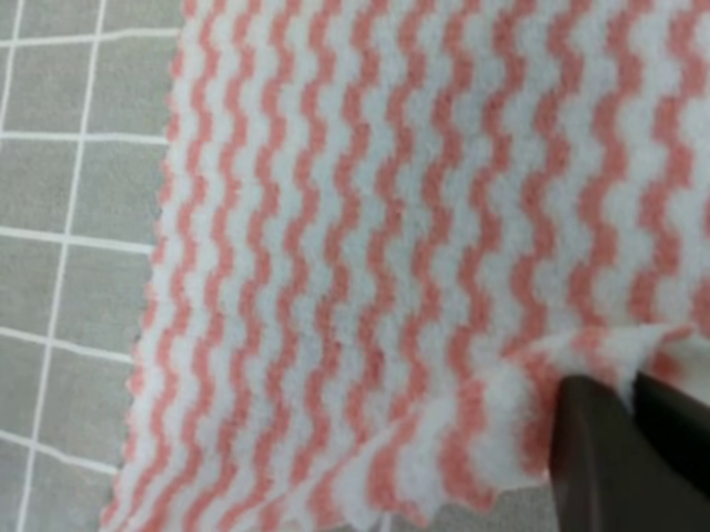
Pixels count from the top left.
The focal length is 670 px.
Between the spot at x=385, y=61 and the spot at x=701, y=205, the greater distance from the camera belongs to the spot at x=385, y=61.
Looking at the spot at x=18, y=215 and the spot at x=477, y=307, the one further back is the spot at x=18, y=215.
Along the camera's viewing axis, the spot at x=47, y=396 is 10.0 inches out.
